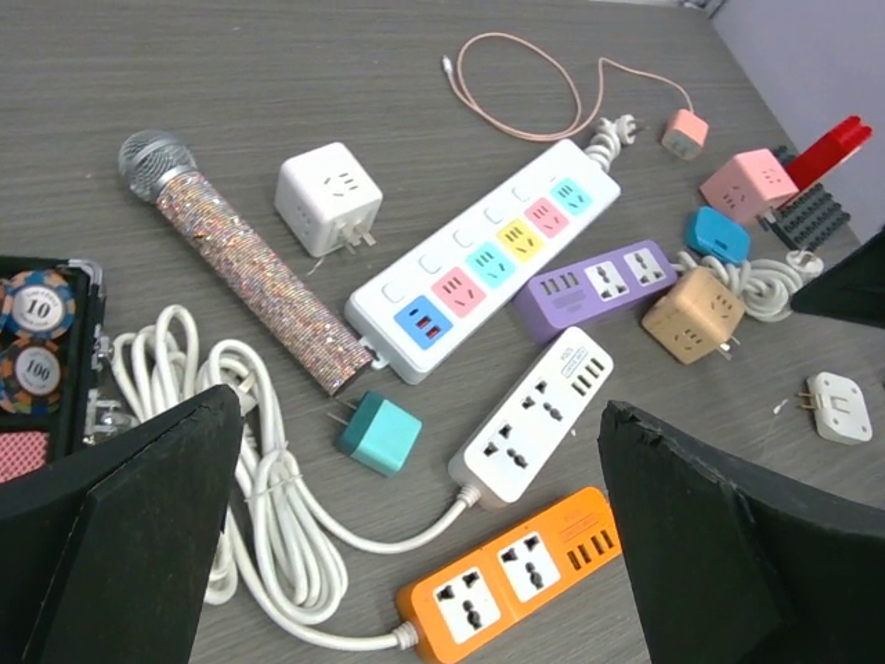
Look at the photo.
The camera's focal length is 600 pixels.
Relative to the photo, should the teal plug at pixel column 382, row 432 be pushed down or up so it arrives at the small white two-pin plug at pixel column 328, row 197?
Up

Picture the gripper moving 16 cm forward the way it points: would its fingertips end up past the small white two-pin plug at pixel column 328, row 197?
No

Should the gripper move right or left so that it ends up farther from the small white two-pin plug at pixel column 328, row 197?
Right

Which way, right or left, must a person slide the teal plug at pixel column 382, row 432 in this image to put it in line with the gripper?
Right

